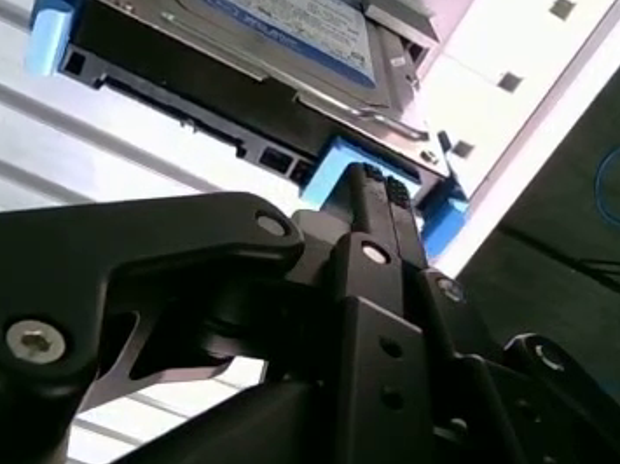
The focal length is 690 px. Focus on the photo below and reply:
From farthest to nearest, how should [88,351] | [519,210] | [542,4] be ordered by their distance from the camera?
[519,210] → [542,4] → [88,351]

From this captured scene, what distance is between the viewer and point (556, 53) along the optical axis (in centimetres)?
32.2

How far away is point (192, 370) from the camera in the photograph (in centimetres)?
11.2

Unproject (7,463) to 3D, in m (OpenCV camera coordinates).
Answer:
(-0.032, 0.024, 0.072)

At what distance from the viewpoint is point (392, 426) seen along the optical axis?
3.12 inches

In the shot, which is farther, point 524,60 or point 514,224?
point 514,224

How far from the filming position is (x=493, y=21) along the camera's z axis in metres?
0.315

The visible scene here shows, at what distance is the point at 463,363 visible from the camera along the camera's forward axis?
10.0cm

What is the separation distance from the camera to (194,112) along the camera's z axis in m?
0.176

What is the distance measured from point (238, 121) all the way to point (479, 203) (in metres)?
0.218

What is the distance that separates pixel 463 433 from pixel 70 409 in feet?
0.169

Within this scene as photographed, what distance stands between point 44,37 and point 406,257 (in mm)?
94

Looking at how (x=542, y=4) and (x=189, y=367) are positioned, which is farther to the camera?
(x=542, y=4)

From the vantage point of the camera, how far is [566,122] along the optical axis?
0.341 meters

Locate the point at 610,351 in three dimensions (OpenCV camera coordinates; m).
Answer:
(0.649, 0.259, 1.472)

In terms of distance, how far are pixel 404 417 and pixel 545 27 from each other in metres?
0.279

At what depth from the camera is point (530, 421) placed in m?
0.088

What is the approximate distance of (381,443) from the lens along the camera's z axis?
0.076m

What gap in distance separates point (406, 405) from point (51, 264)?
0.047 m

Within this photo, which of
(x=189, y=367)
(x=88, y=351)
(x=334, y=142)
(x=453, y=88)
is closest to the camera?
(x=88, y=351)

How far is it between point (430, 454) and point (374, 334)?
0.068ft

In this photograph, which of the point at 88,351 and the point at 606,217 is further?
the point at 606,217

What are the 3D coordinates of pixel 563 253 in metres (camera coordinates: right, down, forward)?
(0.475, 0.041, 1.288)
